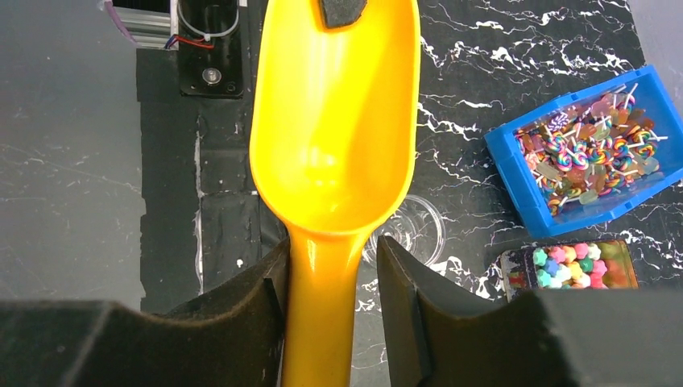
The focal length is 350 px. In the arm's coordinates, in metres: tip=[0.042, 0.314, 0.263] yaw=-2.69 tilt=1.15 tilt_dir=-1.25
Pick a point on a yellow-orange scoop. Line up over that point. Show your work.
Yellow-orange scoop: at (333, 144)
Spot straight below the gripper: (337, 241)
Error right in the picture ≈ -0.007 m
Error up in the picture ≈ 0.037 m
Picture right, in the arm's axes = (cos(yaw), sin(yaw)) = (cos(-2.69), sin(-2.69)) = (-0.900, -0.436)
Picture up, in the arm's axes = (-sin(yaw), cos(yaw)) = (0.436, -0.900)
Move = error right × picture right + error up × picture up = -0.007 × (-0.900, -0.436) + 0.037 × (0.436, -0.900) = (0.022, -0.030) m
Target = tip + move = (0.042, 0.314) + (0.022, -0.030) = (0.064, 0.284) m
Length of the move = √(0.022² + (-0.030)²) = 0.037 m
Lined up to begin with (within 0.02 m)? 0.037 ≥ 0.02, so no
